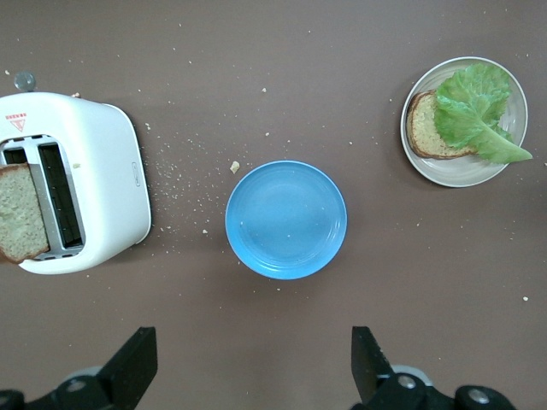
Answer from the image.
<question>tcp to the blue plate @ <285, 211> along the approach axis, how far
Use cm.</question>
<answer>39.4 cm.</answer>
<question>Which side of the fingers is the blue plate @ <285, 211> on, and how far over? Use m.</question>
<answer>Right by 0.025 m.</answer>
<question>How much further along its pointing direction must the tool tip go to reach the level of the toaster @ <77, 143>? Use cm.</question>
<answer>23.2 cm.</answer>
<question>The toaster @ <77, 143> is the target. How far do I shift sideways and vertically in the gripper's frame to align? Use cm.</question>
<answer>Left by 22.4 cm, up by 11.9 cm.</answer>
